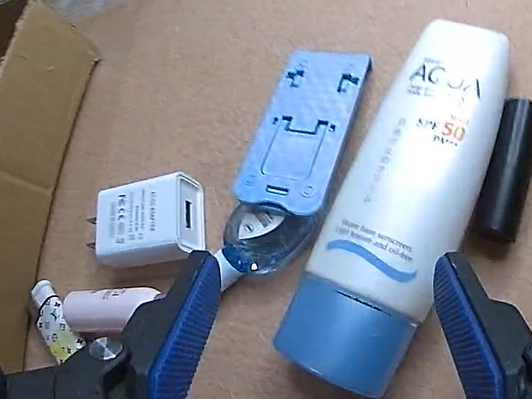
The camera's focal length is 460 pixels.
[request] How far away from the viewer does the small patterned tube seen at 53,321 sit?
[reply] 191 mm
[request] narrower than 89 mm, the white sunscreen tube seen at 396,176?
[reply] Yep
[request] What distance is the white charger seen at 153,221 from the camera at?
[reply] 180 mm
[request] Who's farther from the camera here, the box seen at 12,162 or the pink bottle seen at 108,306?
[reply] The box
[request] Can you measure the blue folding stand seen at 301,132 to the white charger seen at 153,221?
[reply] 72 mm
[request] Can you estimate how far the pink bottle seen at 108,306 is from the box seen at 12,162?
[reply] 98 mm
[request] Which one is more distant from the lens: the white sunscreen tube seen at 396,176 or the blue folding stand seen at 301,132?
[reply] The blue folding stand
